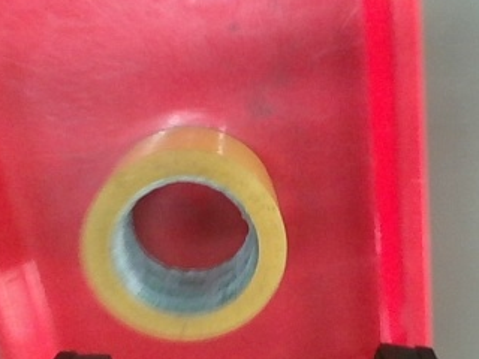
Q1. For the sentence 'the red tray at pixel <57, 39> is ___ than the tape', which word would give a wrong statement, bigger or smaller?
A1. smaller

Q2. Which should you avoid if you want the larger object, the tape or the red tray at pixel <57, 39>?
A2. the tape

